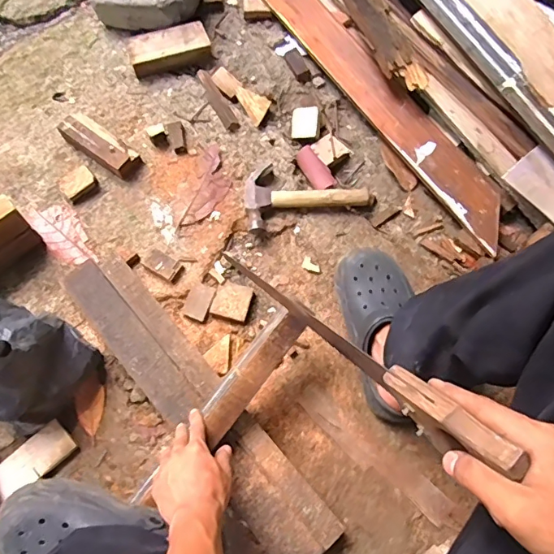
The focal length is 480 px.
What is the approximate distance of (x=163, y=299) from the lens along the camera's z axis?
0.807 m

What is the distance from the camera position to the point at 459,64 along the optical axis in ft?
2.853

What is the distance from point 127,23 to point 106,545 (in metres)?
0.902

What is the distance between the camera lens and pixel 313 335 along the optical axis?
791 mm

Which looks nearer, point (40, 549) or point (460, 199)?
point (40, 549)

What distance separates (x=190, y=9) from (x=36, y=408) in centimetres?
75.2

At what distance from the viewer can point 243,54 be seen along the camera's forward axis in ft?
3.133

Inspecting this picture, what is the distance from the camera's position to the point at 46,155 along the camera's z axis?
870 mm

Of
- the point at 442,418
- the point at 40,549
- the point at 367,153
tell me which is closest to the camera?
the point at 442,418

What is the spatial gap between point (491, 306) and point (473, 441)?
7.55 inches

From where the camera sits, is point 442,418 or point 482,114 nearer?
point 442,418

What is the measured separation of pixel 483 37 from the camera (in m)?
0.829

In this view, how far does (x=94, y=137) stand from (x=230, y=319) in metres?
0.404

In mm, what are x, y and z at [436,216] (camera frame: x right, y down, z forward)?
(285, -108, 851)

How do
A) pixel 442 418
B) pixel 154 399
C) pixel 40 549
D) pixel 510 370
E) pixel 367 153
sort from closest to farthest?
pixel 442 418, pixel 510 370, pixel 40 549, pixel 154 399, pixel 367 153

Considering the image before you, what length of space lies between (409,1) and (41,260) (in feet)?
2.735

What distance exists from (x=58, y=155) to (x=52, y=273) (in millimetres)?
226

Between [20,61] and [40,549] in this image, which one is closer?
[40,549]

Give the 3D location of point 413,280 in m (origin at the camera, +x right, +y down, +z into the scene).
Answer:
(0.234, 0.006, 0.819)

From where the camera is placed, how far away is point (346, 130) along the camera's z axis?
36.08 inches

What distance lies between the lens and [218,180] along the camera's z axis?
86.6 centimetres

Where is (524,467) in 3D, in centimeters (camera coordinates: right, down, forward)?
(15.9, 12.2, 30.6)

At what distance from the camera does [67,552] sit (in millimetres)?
477
